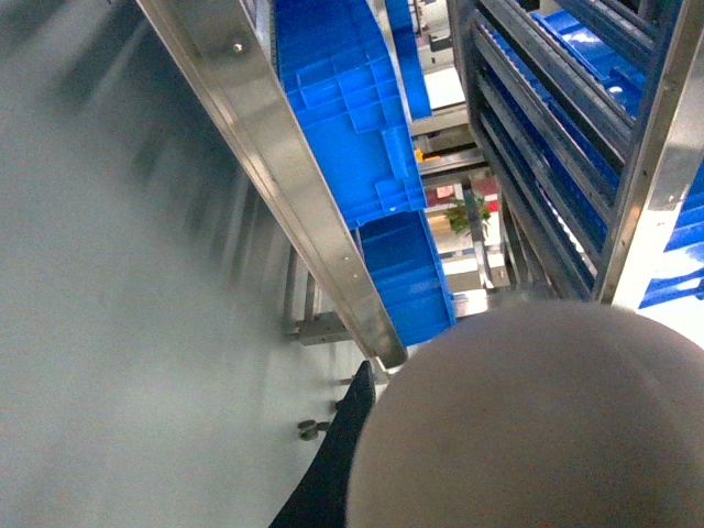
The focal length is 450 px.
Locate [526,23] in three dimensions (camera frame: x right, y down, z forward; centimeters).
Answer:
(36.4, -56.1, 98.0)

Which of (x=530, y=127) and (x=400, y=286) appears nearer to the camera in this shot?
(x=400, y=286)

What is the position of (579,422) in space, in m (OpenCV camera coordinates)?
(0.036, 0.025, 0.072)

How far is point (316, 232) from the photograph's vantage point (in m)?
0.799

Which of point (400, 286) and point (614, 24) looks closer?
point (614, 24)

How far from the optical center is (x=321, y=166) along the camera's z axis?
71.5cm

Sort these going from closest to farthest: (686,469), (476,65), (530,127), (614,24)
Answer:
(686,469), (614,24), (530,127), (476,65)

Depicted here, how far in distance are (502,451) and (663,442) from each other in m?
0.025

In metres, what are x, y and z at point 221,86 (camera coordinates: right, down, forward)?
(-0.185, -0.246, 0.576)

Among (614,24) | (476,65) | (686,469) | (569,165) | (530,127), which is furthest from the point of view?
(476,65)

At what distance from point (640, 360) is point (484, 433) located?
0.031 meters

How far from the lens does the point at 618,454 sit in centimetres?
6.8

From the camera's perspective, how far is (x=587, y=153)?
3.000ft

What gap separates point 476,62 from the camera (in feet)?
4.726

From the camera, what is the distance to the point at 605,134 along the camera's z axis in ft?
2.582

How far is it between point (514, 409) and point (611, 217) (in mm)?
839

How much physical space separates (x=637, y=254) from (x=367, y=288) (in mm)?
528

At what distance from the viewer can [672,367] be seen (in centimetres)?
7.7

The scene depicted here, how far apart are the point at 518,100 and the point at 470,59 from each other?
380 mm

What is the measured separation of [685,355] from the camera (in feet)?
0.262

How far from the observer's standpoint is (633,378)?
0.076 meters

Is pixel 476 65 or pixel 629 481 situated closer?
pixel 629 481

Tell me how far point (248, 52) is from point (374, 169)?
269mm
